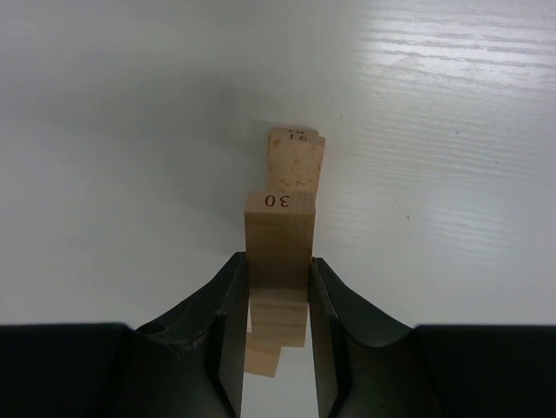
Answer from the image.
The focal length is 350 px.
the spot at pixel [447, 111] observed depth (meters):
0.17
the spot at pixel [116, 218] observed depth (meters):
0.22
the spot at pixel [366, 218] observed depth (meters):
0.20
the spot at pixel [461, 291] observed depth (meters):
0.21
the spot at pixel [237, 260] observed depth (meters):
0.13
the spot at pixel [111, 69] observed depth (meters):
0.18
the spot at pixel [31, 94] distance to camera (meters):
0.19
